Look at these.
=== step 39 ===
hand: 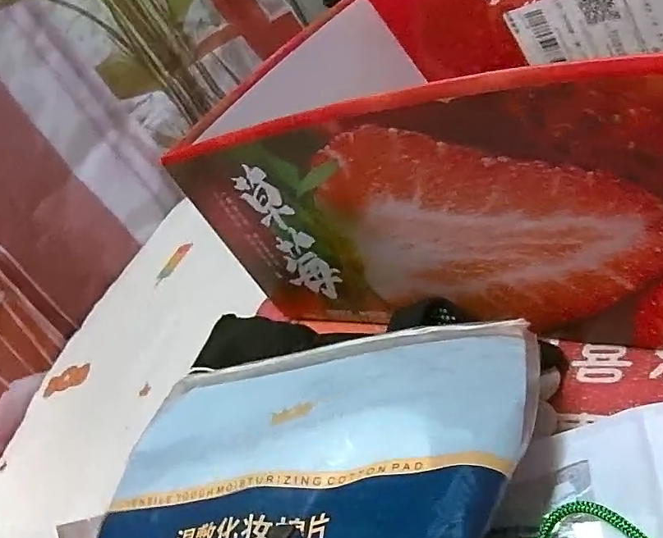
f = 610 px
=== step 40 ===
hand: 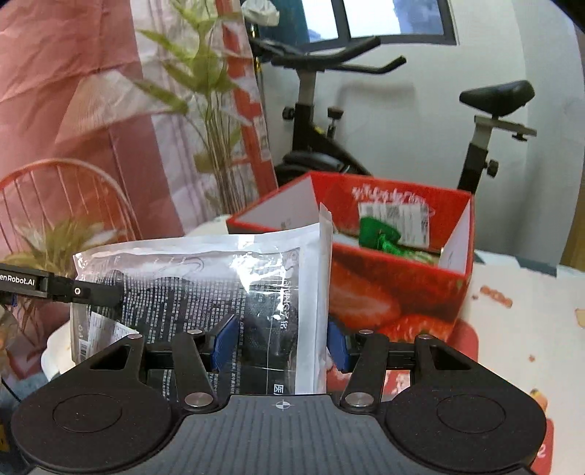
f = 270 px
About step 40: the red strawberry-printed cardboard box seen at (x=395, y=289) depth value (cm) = 25.2
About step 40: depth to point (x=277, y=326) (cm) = 15.7
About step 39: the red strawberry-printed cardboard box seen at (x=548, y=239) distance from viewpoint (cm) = 21.8
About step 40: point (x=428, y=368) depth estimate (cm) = 6.5
